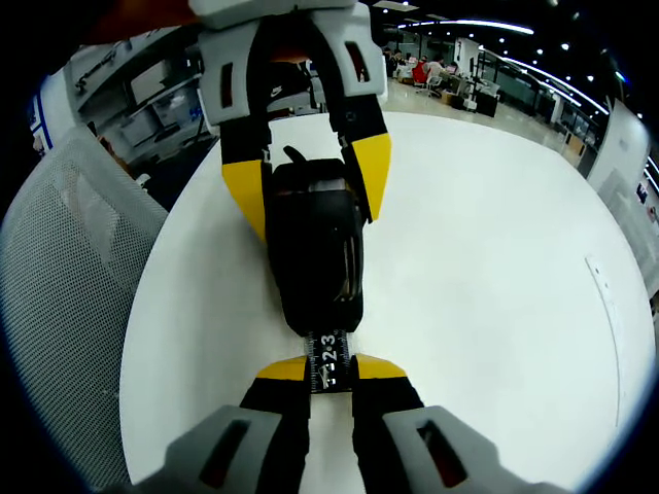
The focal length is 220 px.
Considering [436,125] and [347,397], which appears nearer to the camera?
[347,397]

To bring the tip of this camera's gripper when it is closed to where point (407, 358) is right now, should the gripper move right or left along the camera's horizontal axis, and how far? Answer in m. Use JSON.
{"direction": "right", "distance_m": 0.044}

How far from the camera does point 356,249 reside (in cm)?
9.5

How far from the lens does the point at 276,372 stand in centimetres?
8.5

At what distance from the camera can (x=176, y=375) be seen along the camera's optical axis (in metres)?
0.114

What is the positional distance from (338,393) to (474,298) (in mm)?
122

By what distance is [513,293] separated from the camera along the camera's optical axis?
0.140m

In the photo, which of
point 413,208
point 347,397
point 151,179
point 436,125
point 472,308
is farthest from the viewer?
point 151,179

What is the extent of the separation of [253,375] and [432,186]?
0.256 metres

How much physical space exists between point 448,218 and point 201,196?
0.972 feet

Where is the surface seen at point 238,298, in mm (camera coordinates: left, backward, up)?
(72, -153, -34)

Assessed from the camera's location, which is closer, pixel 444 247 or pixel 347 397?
pixel 347 397

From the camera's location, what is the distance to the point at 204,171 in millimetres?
287

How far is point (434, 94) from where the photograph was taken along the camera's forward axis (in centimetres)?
333.8

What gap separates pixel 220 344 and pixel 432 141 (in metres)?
0.403

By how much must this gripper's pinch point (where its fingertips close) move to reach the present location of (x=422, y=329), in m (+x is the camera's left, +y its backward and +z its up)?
(-0.057, -0.008, 0.010)

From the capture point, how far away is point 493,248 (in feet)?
0.560

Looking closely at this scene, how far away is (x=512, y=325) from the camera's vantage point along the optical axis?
12.4cm

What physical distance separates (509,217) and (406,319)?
0.194m

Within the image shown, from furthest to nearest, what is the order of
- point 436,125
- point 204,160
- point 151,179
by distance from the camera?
point 151,179 → point 436,125 → point 204,160

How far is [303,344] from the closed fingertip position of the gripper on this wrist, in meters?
0.024

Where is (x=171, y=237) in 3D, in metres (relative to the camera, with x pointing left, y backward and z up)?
(0.186, -0.201, 0.020)

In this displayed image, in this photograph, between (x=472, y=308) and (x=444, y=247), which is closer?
(x=472, y=308)

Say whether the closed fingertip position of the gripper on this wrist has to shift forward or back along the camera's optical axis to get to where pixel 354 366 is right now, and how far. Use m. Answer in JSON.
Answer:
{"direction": "back", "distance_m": 0.027}

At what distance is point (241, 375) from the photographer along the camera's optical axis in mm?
119

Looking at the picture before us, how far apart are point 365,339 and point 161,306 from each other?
178 mm

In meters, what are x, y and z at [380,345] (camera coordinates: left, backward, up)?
(-0.031, -0.129, -0.059)
